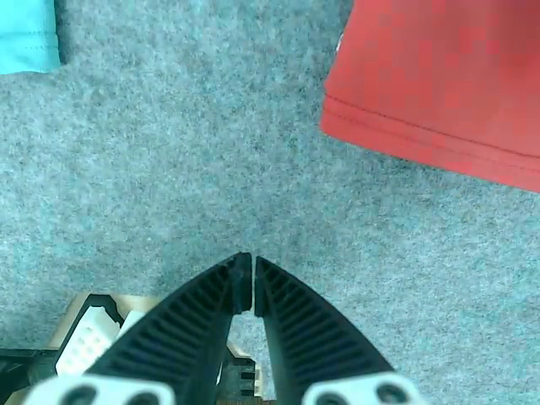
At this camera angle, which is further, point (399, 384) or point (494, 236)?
point (494, 236)

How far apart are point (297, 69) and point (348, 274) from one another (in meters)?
0.129

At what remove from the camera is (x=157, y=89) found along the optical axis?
0.655 ft

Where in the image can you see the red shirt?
(440, 77)

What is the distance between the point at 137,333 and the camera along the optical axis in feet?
0.294

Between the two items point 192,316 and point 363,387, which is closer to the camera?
point 363,387

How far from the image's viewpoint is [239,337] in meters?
0.265

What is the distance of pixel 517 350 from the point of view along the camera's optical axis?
0.884ft

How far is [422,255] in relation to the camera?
0.780 ft

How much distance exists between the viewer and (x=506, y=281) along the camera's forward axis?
246mm

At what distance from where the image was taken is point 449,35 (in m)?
0.180

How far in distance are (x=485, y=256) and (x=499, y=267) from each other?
0.013m

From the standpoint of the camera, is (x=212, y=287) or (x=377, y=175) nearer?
(x=212, y=287)

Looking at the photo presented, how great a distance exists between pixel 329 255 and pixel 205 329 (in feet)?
0.502

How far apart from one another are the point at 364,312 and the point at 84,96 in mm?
213

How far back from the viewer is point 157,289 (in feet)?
0.821

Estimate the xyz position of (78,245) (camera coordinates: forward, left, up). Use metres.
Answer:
(0.238, 0.117, -0.029)

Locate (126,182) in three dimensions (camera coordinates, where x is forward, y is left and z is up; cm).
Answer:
(22.0, 8.1, 1.0)
